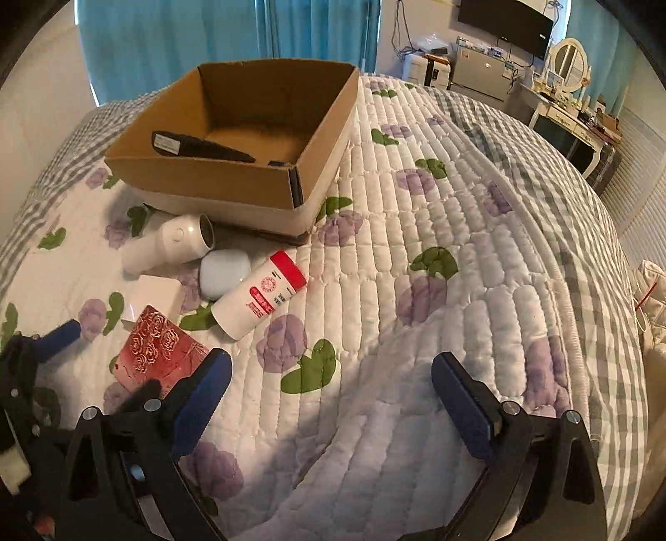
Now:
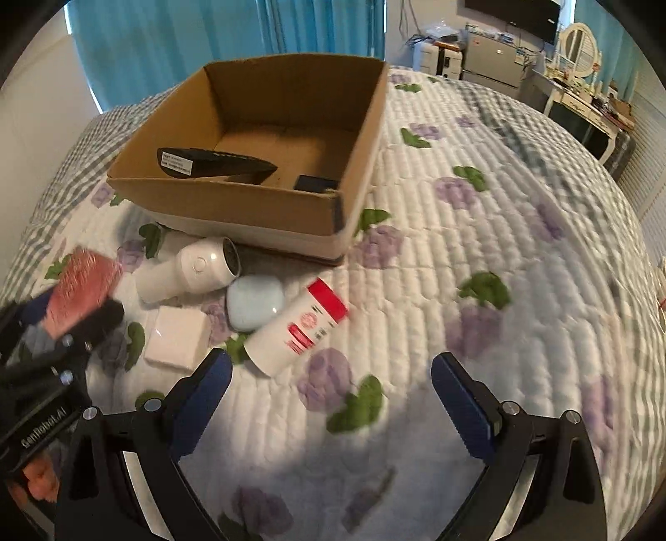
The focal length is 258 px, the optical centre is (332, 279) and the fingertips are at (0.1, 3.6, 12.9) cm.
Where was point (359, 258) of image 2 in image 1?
[321, 238]
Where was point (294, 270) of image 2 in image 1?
[262, 247]
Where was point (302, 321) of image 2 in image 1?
[263, 284]
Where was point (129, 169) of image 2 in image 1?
[125, 150]
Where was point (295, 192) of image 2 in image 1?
[261, 167]
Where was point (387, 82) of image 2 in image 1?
[360, 85]
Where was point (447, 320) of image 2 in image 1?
[398, 291]
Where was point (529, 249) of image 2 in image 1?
[478, 224]
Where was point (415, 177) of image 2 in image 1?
[379, 169]
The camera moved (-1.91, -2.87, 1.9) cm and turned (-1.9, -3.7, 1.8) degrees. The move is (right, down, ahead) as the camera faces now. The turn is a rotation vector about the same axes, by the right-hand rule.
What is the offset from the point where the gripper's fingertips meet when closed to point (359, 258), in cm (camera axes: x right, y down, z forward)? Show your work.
Same point in image 1: (321, 238)
Lens distortion: small
Without the rotation = (321, 238) rotated by (1.9, 3.7, -1.8) degrees = (336, 229)
Parallax in y = 229 − 258 = -29 px
Pixels from centre = 229 − 279 = -50 px
Depth = (focal length × move down − pixels from centre × move ahead) / parallax = (258 × (-2.87) − (-50) × 1.9) / (-29) = (-740.46 − (-95)) / (-29) = -645.46 / (-29) = 22.3 cm
Right of the camera = (x − centre x) × depth / focal length = (359 − 332) × 22.3 / 258 = 2.3 cm
Down from the camera = (y − centre y) × depth / focal length = (258 − 279) × 22.3 / 258 = -1.8 cm
From the fingertips = (right, down, depth) − fingertips = (2.3, -1.8, 22.3) − (0.1, 3.6, 12.9) = (2.2, -5.4, 9.4) cm
Between the fingers? no
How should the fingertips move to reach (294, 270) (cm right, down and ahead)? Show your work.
Same point in image 1: (262, 247)
Lens distortion: small
Without the rotation = (262, 247) rotated by (1.9, 3.7, -1.8) degrees = (278, 241)
Parallax in y = 241 − 270 = -29 px
Pixels from centre = 241 − 279 = -38 px
Depth = (focal length × move down − pixels from centre × move ahead) / parallax = (258 × (-2.87) − (-38) × 1.9) / (-29) = (-740.46 − (-72.2)) / (-29) = -668.26 / (-29) = 23.0 cm
Right of the camera = (x − centre x) × depth / focal length = (294 − 332) × 23.0 / 258 = -3.4 cm
Down from the camera = (y − centre y) × depth / focal length = (270 − 279) × 23.0 / 258 = -0.8 cm
From the fingertips = (right, down, depth) − fingertips = (-3.4, -0.8, 23.0) − (0.1, 3.6, 12.9) = (-3.5, -4.4, 10.1) cm
Between the fingers? no
